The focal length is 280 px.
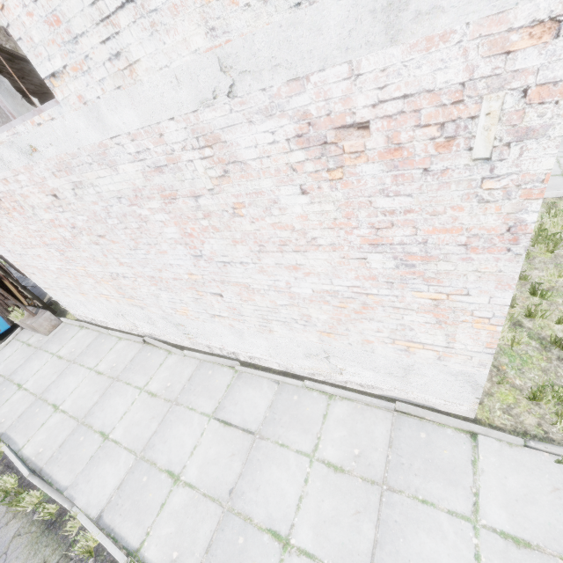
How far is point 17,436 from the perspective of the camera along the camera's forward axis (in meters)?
6.23

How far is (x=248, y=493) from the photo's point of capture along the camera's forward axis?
408 centimetres

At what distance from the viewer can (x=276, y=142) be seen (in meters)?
2.23

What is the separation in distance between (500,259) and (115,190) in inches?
162

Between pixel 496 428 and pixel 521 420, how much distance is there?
0.34 m

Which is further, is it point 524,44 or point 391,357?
point 391,357

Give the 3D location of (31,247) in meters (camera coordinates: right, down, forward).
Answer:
(-5.46, -0.74, 6.14)

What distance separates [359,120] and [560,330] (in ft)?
16.3

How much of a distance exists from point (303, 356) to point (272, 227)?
2561 mm

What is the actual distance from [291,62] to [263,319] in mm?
3222

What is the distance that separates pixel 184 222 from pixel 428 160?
265cm

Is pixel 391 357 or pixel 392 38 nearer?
pixel 392 38

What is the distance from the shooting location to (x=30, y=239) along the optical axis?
5.83 m

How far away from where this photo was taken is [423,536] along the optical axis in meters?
3.24

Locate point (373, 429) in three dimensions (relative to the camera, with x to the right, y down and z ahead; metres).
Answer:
(1.37, 2.21, 4.20)

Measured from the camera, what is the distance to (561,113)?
1496 millimetres

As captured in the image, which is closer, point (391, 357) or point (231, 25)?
point (231, 25)

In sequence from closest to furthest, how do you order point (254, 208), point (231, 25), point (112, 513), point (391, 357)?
1. point (231, 25)
2. point (254, 208)
3. point (391, 357)
4. point (112, 513)

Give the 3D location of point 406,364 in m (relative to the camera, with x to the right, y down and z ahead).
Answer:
(1.63, 1.08, 3.65)

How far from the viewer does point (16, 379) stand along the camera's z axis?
777cm

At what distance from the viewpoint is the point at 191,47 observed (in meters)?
1.99

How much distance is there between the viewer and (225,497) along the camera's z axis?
4.13 metres

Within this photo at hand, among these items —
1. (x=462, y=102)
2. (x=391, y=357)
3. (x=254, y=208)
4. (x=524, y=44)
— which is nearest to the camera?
(x=524, y=44)
